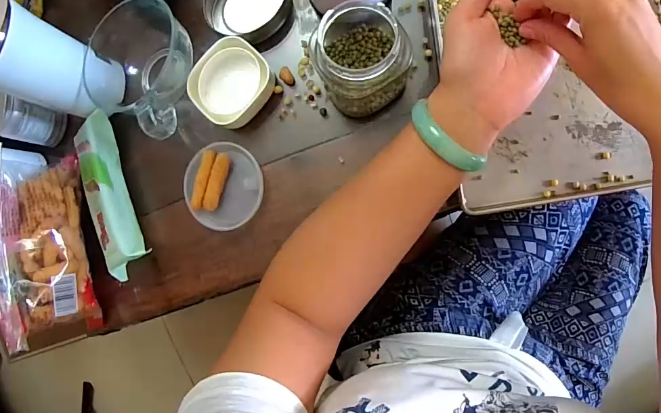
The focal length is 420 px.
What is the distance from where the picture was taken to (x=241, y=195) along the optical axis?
0.369 m

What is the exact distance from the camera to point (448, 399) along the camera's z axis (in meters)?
0.267

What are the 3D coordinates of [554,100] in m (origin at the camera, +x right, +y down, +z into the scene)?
(0.207, -0.102, 0.340)

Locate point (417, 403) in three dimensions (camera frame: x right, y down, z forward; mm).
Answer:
(51, 134, 255)

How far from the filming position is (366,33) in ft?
1.083

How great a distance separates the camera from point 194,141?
0.409m

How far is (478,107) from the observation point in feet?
0.853

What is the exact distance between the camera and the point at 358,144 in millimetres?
371

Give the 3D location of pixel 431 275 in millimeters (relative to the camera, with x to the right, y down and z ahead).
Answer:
(122, 85, 496)

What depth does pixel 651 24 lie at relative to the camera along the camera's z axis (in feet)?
0.550

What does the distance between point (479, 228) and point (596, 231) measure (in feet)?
0.548

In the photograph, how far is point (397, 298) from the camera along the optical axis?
0.515 metres

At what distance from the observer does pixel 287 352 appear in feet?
0.966
